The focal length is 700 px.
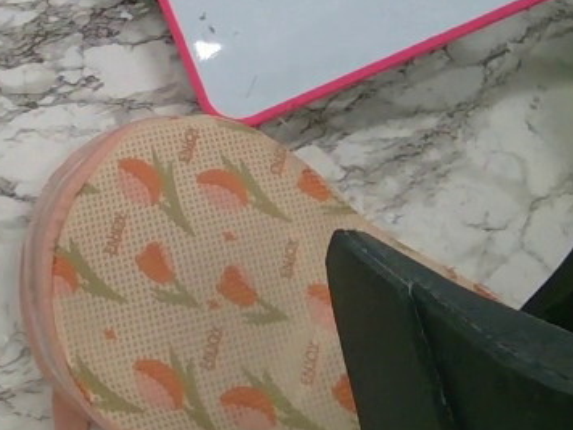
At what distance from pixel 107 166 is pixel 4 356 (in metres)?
0.115

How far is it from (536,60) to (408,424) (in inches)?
18.54

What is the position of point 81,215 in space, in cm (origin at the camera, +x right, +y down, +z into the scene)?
(-10.3, 0.0, 34.2)

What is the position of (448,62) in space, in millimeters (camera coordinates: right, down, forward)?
(111, -109, 513)

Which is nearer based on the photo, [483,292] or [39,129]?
[39,129]

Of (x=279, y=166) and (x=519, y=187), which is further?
(x=519, y=187)

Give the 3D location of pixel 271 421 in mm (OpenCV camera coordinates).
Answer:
(-9, 101, 356)

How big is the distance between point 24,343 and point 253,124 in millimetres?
179

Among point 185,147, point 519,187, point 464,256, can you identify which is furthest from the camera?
point 519,187

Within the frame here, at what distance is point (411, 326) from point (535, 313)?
0.179 m

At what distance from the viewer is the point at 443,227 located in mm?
462

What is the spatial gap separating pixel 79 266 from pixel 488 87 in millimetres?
322

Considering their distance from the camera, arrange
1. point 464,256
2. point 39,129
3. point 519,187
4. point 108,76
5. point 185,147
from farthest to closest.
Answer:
point 519,187 > point 464,256 > point 108,76 > point 39,129 > point 185,147

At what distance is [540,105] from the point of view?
0.520 metres

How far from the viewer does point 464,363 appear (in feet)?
0.317

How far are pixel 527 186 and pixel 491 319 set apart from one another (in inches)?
16.17

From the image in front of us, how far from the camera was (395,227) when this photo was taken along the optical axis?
1.483 feet

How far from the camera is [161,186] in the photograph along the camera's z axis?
36.5cm

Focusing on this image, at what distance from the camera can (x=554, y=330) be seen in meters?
0.101

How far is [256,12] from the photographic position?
1.374 ft

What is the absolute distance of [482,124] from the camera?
50.0 cm

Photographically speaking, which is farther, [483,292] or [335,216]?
[483,292]

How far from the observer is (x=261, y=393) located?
1.175 ft
